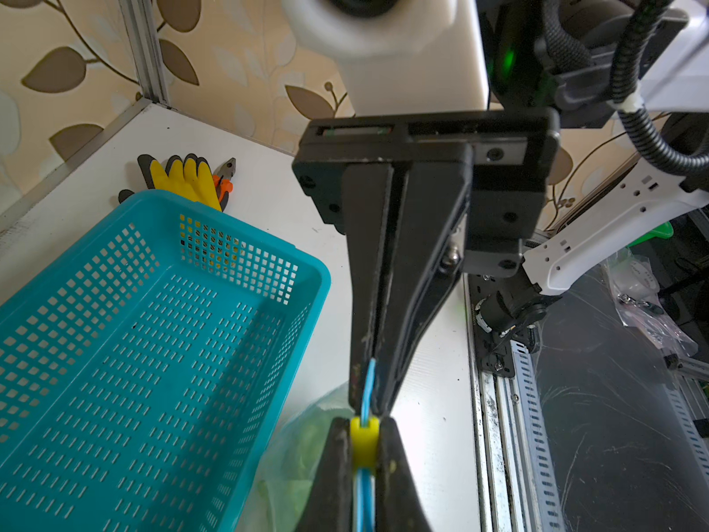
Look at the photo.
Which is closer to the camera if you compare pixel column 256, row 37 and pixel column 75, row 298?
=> pixel column 75, row 298
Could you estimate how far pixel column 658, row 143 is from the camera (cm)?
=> 13.1
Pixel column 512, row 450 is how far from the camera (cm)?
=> 44.1
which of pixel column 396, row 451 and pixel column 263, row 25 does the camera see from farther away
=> pixel column 263, row 25
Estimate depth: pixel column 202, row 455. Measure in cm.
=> 34.0
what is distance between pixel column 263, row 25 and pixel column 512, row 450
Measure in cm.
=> 79.3
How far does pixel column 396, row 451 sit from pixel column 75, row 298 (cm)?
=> 39.4
